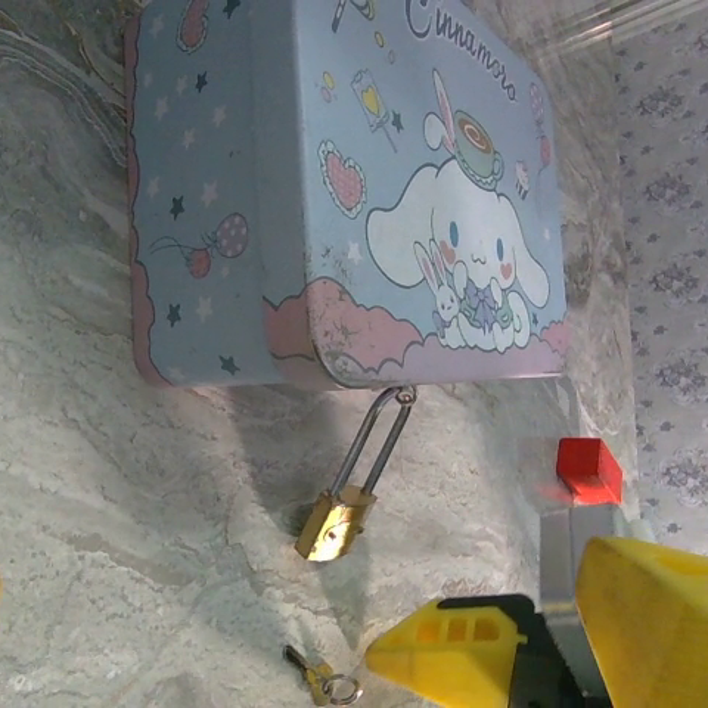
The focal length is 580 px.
Suppose the padlock near (342, 508) is pushed on its left side, camera view. Does it slide toward the red block near (587, 468)? Format: JSON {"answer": "yes"}
Once the image is turned upside down by a half-turn rotation, is the padlock near (342, 508) on the left or right of the red block near (587, 468)? Format: JSON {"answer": "right"}
